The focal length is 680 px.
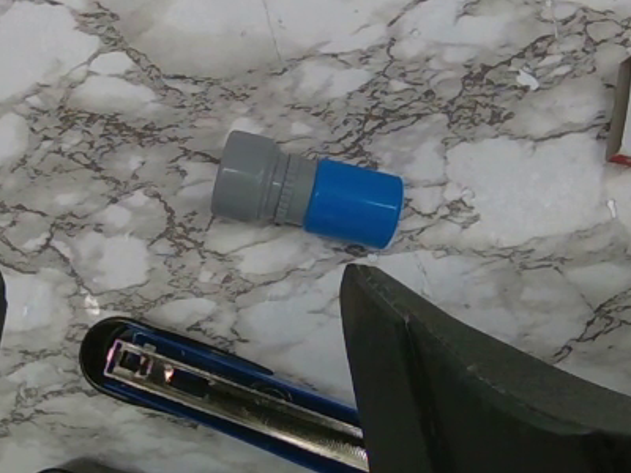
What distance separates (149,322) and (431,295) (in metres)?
0.107

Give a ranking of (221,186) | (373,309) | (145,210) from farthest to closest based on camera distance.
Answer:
(145,210)
(221,186)
(373,309)

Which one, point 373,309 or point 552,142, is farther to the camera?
point 552,142

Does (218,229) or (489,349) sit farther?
(218,229)

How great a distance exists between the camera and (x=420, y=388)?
0.336ft

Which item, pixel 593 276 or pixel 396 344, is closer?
pixel 396 344

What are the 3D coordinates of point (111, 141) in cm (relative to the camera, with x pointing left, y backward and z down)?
(8.2, -26.4, -3.8)

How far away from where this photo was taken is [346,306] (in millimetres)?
150

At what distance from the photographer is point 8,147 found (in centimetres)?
26.2

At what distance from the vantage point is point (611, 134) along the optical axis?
0.271m

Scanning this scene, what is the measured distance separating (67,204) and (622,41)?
22.5 centimetres

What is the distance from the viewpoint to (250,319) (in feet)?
0.854

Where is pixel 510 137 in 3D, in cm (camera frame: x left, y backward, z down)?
(-7.3, -27.2, -3.8)

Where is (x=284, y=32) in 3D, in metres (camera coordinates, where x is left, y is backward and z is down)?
(0.013, -0.272, -0.082)

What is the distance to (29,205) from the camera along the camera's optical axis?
26.0cm

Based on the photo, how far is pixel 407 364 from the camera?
0.356ft

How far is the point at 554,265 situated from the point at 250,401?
123 millimetres

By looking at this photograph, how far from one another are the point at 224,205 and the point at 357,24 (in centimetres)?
9.3

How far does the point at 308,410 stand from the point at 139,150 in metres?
0.118

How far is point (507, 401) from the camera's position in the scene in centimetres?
8.1

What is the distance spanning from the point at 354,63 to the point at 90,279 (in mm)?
134

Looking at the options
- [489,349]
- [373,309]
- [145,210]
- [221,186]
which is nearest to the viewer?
[489,349]

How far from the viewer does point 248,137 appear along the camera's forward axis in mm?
244
